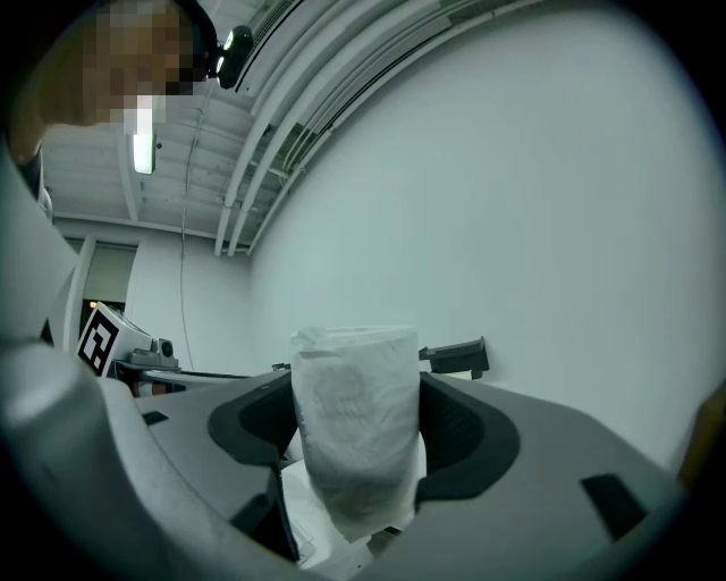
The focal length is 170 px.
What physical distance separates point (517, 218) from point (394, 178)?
516mm

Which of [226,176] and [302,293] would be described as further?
[226,176]

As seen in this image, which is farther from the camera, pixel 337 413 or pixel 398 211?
pixel 398 211

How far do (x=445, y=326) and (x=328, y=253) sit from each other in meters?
0.71

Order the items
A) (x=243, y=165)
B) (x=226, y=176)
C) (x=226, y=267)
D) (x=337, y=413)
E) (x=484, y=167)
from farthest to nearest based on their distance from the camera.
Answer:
(x=226, y=267), (x=226, y=176), (x=243, y=165), (x=484, y=167), (x=337, y=413)

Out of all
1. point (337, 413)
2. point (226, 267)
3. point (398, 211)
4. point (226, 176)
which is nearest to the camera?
point (337, 413)

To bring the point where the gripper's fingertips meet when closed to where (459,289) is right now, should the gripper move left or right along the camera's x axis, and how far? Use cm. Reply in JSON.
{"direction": "right", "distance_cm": 29.9}

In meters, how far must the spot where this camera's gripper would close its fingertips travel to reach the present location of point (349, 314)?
0.68

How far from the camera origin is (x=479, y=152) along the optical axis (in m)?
0.44

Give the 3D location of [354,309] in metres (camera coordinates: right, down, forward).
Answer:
(-0.040, 0.103, 0.764)

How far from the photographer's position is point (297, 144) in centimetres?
115.4

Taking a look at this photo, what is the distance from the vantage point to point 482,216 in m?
0.44

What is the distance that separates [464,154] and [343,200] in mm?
644

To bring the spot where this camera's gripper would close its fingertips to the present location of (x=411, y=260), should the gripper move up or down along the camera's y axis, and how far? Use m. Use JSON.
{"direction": "up", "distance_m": 0.146}

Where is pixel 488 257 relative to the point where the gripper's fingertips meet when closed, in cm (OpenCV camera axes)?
(36.8, -13.8, 32.1)

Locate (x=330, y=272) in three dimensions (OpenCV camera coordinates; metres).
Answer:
(-0.176, -0.073, 0.909)

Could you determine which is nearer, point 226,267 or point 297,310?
point 297,310

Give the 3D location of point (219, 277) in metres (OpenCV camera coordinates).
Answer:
(-1.994, -0.124, 1.964)

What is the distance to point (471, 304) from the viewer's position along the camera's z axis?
451 mm

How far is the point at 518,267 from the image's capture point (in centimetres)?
36.9

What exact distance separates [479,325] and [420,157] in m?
0.68

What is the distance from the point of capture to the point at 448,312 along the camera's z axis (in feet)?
1.62

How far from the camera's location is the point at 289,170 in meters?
1.32

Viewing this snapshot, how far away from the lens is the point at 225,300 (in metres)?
1.92

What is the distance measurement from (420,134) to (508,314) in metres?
0.80

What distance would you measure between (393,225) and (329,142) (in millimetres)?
1106

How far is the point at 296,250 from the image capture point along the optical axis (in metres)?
1.23
